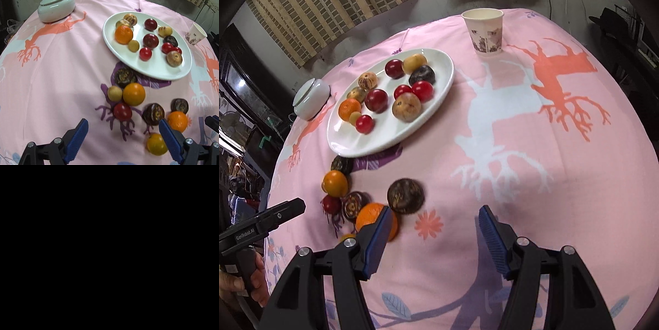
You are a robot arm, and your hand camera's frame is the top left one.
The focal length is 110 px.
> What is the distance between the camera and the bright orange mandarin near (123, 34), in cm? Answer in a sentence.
Along the camera's viewing axis, the bright orange mandarin near (123, 34) is 21.3 centimetres out.
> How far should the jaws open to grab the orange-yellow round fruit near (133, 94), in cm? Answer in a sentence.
The width of the orange-yellow round fruit near (133, 94) is 3.9 centimetres.
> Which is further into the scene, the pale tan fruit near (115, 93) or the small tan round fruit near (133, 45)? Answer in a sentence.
Out of the pale tan fruit near (115, 93) and the small tan round fruit near (133, 45), the one further from the camera is the small tan round fruit.
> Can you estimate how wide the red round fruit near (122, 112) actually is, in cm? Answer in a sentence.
The breadth of the red round fruit near (122, 112) is about 3.4 centimetres.
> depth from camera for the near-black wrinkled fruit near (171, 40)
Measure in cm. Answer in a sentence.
The depth of the near-black wrinkled fruit near (171, 40) is 25.9 centimetres.
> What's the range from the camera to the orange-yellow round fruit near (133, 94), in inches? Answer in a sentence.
Measured from the camera, the orange-yellow round fruit near (133, 94) is 6.6 inches away.
